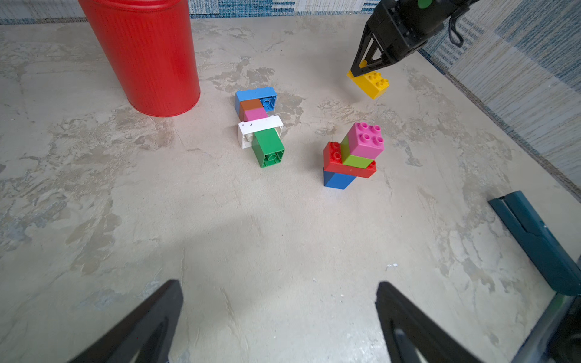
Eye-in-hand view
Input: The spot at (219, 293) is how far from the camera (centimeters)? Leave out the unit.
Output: 21.4
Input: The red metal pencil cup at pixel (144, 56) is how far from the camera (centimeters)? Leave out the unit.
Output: 23.2
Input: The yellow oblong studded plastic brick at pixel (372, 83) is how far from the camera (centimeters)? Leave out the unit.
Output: 35.5
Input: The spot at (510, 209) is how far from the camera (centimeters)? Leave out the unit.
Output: 33.5
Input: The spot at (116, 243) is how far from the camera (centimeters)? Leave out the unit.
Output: 21.7
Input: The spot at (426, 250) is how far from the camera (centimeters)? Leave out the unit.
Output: 28.9
